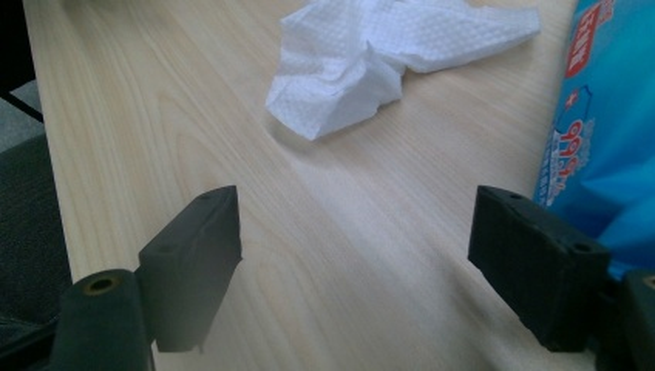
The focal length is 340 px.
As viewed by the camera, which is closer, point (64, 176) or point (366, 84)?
point (366, 84)

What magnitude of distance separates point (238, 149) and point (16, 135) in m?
1.617

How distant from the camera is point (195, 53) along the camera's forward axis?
225mm

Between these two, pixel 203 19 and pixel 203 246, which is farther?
pixel 203 19

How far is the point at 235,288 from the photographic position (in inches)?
5.20

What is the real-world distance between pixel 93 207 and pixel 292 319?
0.120 m

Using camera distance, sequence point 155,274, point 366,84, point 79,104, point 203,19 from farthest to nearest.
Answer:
point 203,19
point 79,104
point 366,84
point 155,274

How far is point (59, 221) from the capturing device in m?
0.269

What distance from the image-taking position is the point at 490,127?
0.151 meters

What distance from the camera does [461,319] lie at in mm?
113

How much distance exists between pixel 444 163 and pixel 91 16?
31.6 cm

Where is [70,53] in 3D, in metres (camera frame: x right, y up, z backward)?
(-0.197, 0.101, -0.256)

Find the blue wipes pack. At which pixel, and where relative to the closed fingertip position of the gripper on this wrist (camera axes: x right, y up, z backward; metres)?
(603,116), offset (0.071, 0.026, 0.017)

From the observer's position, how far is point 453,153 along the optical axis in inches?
5.80

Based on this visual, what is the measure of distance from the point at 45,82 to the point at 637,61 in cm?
32.6

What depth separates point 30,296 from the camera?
0.253 meters

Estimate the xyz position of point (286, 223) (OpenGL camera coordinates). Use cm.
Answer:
(-1.7, -1.6, -14.4)

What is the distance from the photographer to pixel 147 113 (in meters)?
0.200
